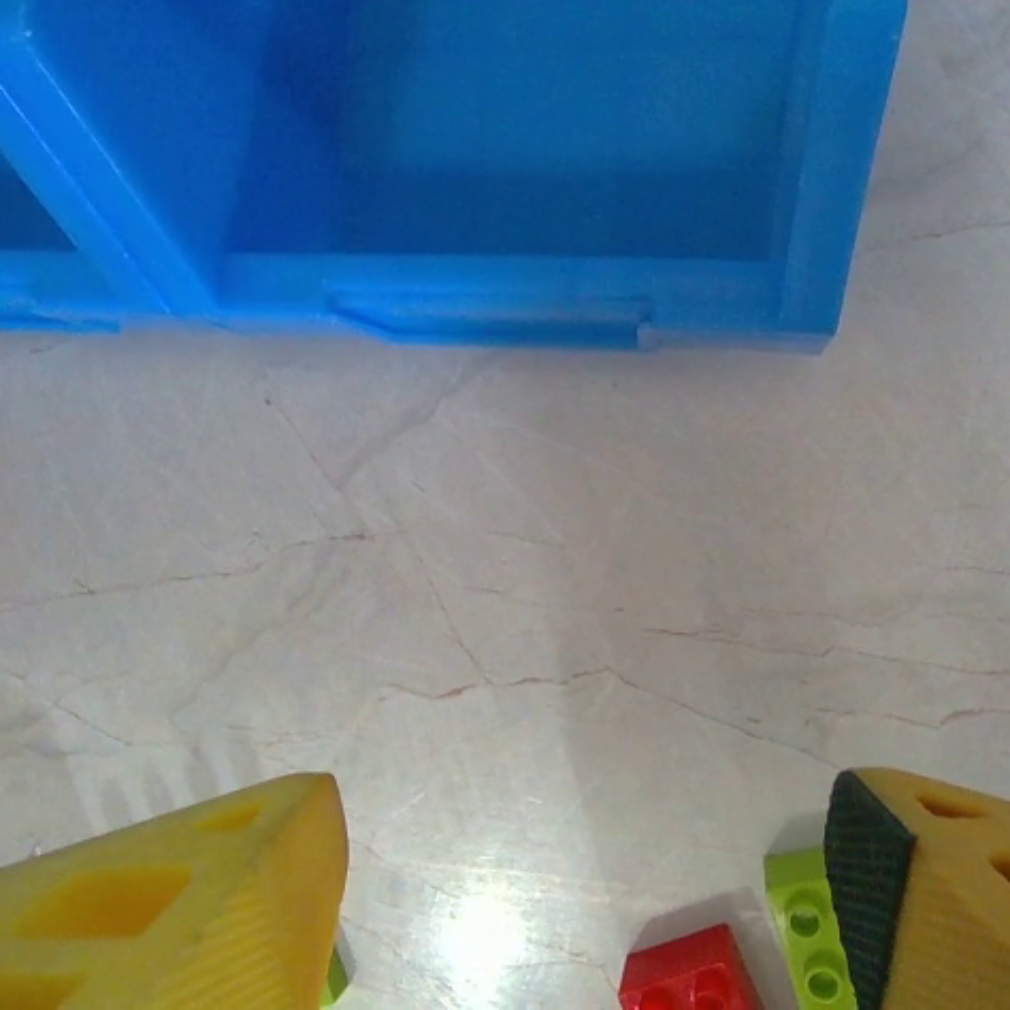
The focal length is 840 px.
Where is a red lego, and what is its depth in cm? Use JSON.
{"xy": [695, 972], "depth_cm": 21.8}
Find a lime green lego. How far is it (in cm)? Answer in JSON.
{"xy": [793, 876], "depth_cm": 21.6}
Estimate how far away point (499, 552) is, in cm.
24.3
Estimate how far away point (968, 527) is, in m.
0.219
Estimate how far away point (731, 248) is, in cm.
22.8
